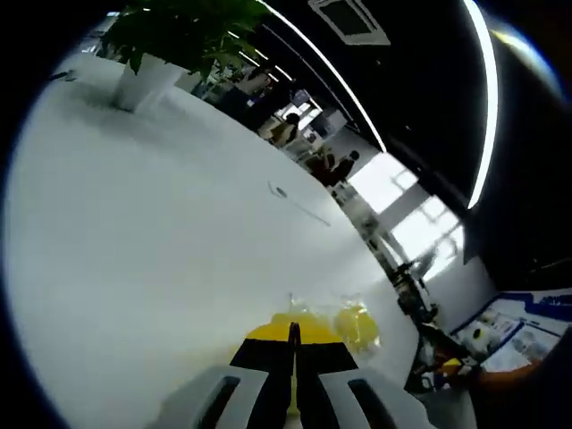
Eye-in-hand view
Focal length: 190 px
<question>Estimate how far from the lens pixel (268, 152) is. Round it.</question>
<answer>It's roughly 78 cm from the lens.</answer>
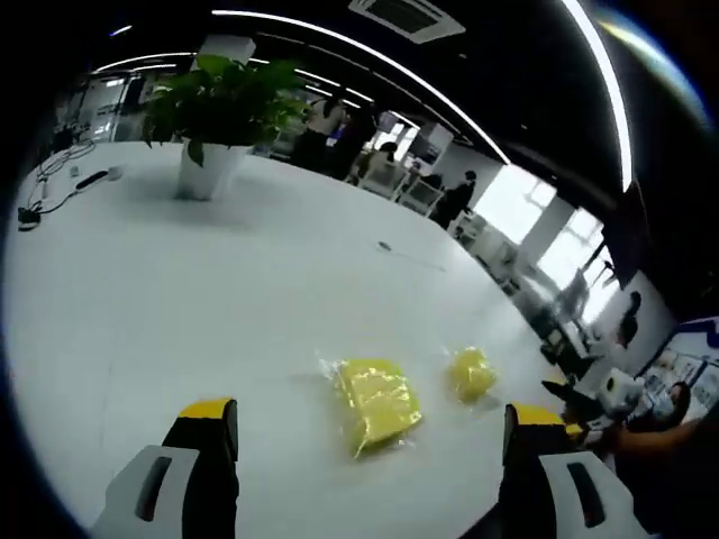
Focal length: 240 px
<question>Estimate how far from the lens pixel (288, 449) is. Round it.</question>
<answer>It's roughly 17 cm from the lens.</answer>
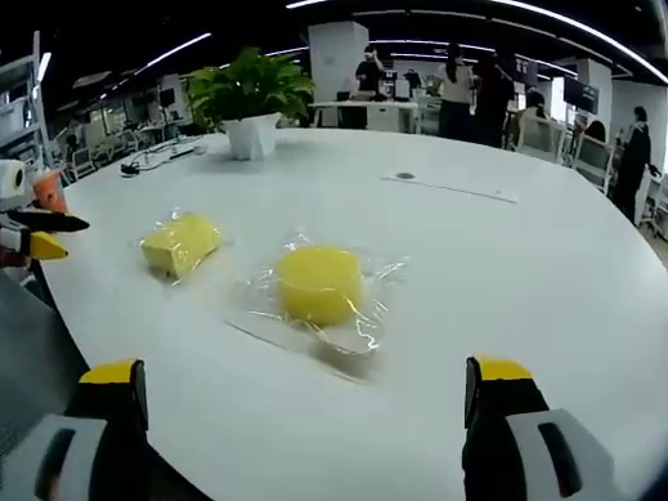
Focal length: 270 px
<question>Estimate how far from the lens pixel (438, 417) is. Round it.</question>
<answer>It's roughly 16 cm from the lens.</answer>
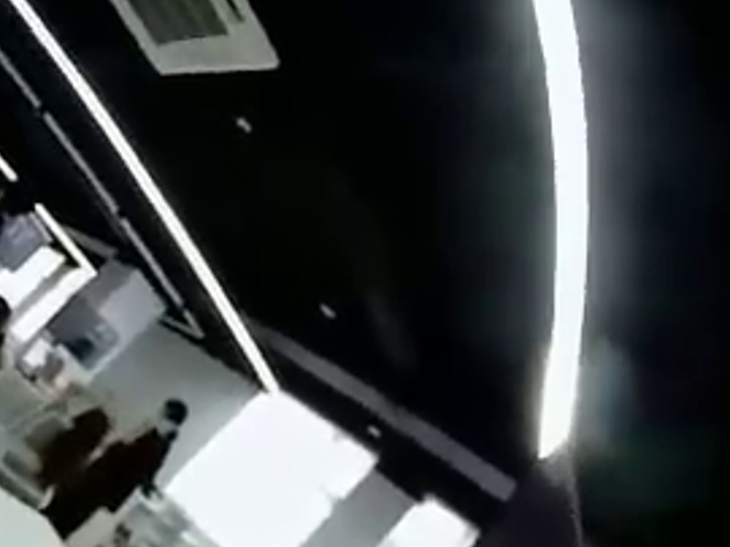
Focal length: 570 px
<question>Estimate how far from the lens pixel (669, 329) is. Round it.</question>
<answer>It's roughly 220 cm from the lens.</answer>
